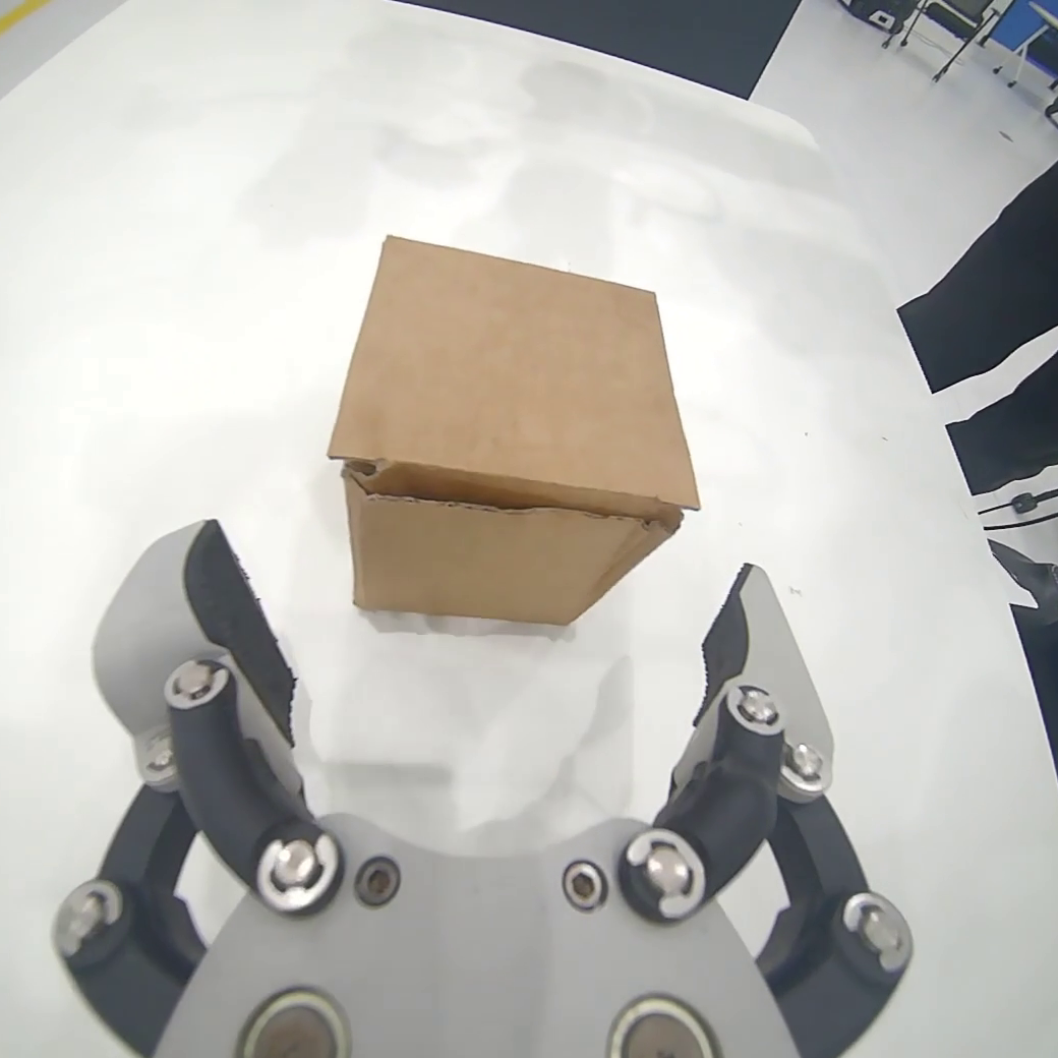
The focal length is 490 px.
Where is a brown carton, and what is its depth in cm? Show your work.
Position in the image: (509, 442)
Edges: (339, 414), (695, 487)
Size in the image = √((695 − 339)² + (487 − 414)²) = 363 px
Real size ≈ 7.9 cm
Depth = focal length × real size ÷ size in the image = 490 × 7.9 ÷ 363 = 10.7 cm
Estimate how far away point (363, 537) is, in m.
0.12
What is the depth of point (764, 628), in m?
0.10
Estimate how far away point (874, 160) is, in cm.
225.6
